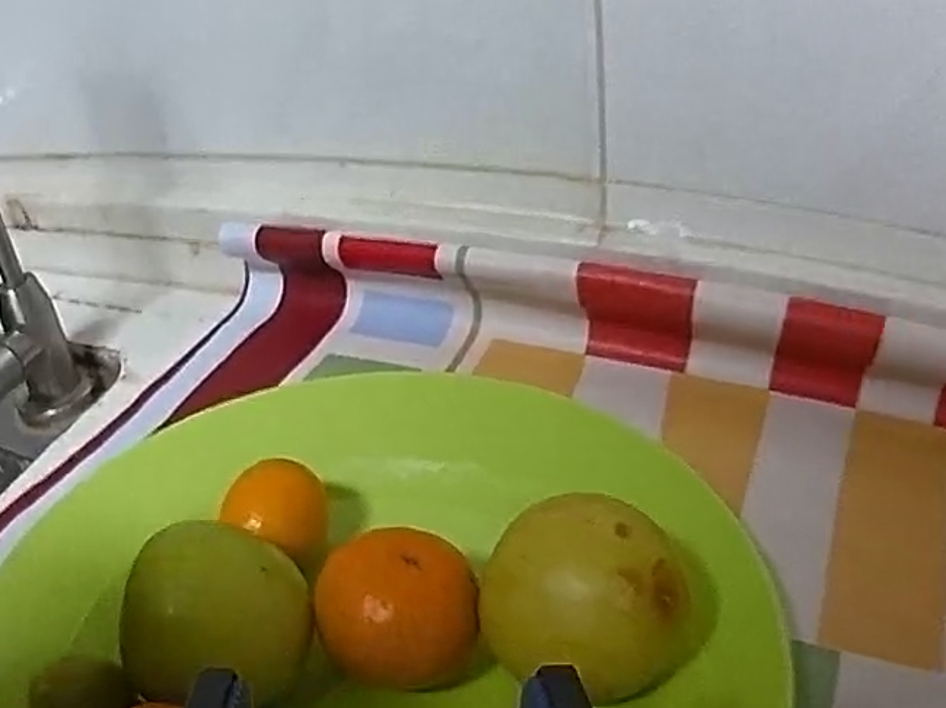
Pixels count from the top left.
(1) Could you tell me whether the orange fruit seen at x=391, y=595 would fit into a gap 9 centimeters wide? (Y/N)
Solution: Y
(2) For this image, determine the depth of the orange fruit seen at x=391, y=595. (Unit: cm) Tell me briefly.
Solution: Estimated at 20.8 centimeters.
